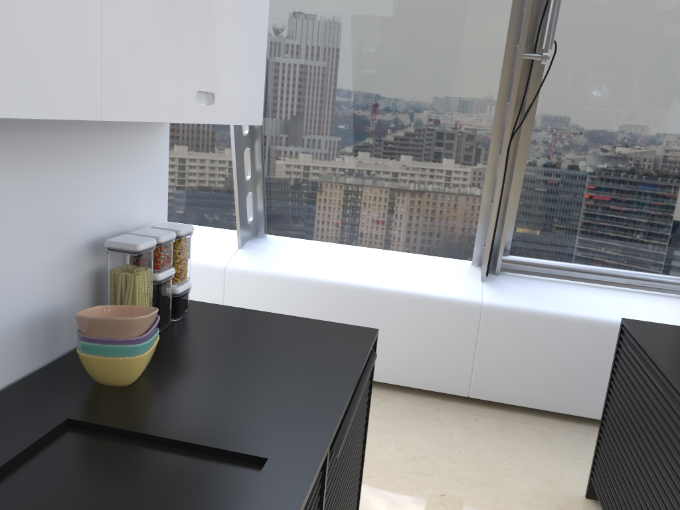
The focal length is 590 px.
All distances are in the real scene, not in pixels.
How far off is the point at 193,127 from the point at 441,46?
163 cm

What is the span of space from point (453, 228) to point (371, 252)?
0.55 m

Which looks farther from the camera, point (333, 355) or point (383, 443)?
point (383, 443)

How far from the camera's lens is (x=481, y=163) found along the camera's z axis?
11.4 ft

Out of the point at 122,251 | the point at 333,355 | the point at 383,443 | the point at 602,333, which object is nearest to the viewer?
the point at 122,251

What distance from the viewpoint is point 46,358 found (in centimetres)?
159

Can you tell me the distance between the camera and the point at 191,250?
374 cm

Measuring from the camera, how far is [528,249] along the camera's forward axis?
12.0ft

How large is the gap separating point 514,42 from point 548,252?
1286 millimetres

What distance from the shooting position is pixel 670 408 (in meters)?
1.87

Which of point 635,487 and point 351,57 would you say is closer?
point 635,487

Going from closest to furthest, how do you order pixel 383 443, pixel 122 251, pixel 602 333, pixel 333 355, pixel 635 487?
1. pixel 122 251
2. pixel 333 355
3. pixel 635 487
4. pixel 383 443
5. pixel 602 333

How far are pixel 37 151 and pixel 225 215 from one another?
259 cm

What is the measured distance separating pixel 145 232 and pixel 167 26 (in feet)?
2.31

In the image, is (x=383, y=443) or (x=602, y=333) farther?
(x=602, y=333)

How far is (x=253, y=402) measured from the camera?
1.47 meters

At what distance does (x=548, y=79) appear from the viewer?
10.4ft

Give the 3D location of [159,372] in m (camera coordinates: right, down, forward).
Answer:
(-0.49, 0.32, 1.59)

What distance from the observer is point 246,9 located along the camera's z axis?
1754 millimetres

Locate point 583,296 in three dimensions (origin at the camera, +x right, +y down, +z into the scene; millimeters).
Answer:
(1399, 239, 3385)

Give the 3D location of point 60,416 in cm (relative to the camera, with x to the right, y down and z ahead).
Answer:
(-63, 37, 133)

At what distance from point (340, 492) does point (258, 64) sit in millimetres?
1347

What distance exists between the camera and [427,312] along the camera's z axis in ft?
11.1
